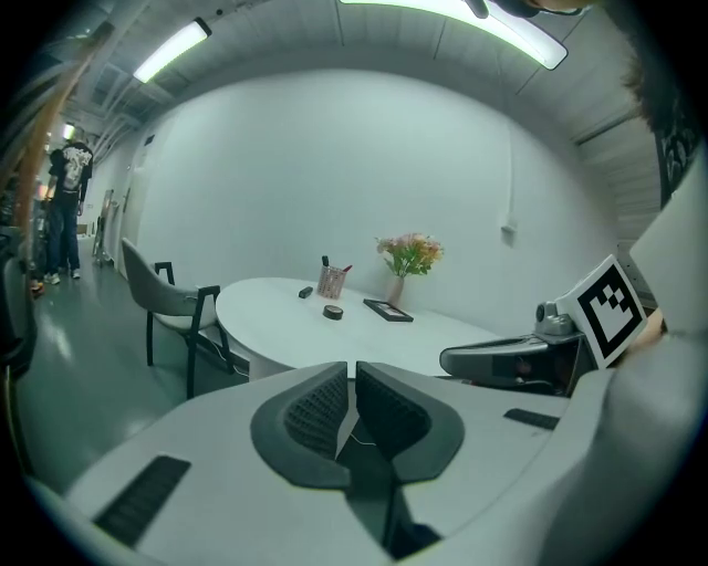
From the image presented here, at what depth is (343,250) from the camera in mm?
808

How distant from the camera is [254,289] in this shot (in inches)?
17.14

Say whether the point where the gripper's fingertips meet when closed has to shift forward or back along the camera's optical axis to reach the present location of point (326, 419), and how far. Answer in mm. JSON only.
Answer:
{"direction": "back", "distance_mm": 31}

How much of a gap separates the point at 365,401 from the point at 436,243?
62.0 centimetres

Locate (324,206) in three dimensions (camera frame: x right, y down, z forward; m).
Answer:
(-0.144, -0.370, 0.792)

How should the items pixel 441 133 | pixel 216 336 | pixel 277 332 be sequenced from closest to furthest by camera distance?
pixel 277 332 < pixel 441 133 < pixel 216 336

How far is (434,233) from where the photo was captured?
75.8 cm

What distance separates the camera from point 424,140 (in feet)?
2.30

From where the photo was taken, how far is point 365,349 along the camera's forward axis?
0.30 metres

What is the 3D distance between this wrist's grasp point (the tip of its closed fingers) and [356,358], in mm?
173

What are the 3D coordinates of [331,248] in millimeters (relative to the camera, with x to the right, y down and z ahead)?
(-109, -156, 811)

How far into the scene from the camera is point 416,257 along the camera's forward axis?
60.0 cm

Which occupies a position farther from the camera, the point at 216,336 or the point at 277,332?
the point at 216,336

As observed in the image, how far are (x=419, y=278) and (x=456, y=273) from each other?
0.652ft

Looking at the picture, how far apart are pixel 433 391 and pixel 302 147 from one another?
3.613 ft

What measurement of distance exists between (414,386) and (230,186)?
1.27m

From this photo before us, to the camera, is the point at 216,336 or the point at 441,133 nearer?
the point at 441,133

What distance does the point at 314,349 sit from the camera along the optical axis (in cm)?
25.7

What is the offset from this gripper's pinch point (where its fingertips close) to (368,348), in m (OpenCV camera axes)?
(0.022, 0.079, 0.194)

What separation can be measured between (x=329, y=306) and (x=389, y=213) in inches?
22.56

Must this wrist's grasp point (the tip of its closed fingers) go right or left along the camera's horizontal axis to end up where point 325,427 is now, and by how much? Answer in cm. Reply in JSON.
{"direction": "left", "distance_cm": 2.4}

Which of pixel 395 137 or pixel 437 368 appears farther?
pixel 395 137

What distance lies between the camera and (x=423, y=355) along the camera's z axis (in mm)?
325

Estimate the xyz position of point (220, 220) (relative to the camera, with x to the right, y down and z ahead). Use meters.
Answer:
(-0.833, -0.373, 0.857)

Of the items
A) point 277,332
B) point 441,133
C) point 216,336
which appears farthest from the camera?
point 216,336

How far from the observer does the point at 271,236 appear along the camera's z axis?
2.738 feet

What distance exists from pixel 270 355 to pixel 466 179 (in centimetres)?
107.7
